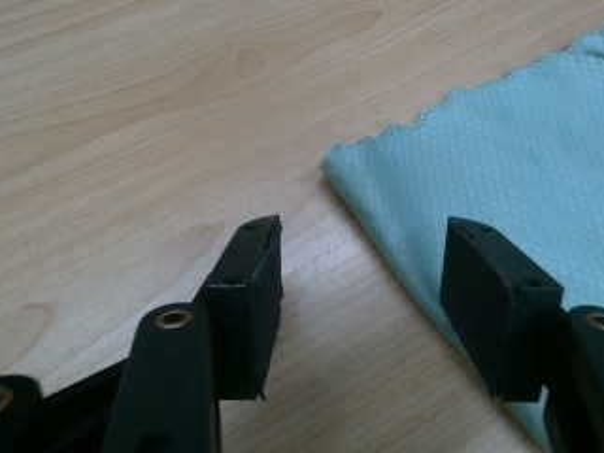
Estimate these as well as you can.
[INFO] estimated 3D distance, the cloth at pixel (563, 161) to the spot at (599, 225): 2.4cm
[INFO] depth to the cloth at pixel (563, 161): 13.1cm
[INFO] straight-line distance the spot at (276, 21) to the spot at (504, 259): 13.6cm
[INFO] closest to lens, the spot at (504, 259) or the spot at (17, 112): The spot at (504, 259)
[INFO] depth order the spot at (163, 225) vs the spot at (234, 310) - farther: The spot at (163, 225)
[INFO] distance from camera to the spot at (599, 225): 12.0cm
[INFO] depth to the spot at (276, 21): 16.5cm
